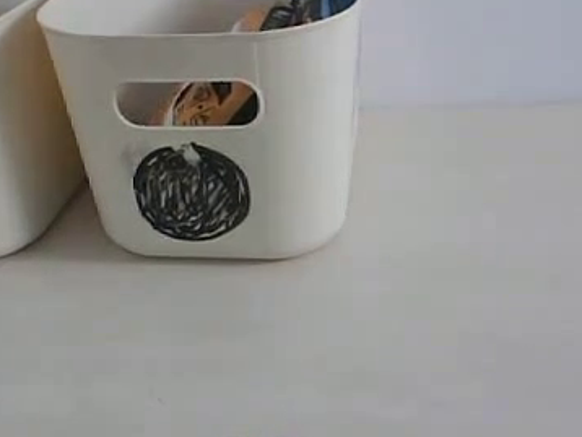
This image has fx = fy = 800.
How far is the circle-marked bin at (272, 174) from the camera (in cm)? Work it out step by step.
Actual span: about 16.2 cm
Edge pixels: (65, 94), (356, 94)
Span in the image = 356 - 65 = 291 px
Depth = focal length * actual span / span in the image = 800 * 16.2 / 291 = 44.5 cm
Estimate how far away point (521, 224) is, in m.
0.500
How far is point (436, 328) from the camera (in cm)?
42.3
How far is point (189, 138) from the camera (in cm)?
43.6
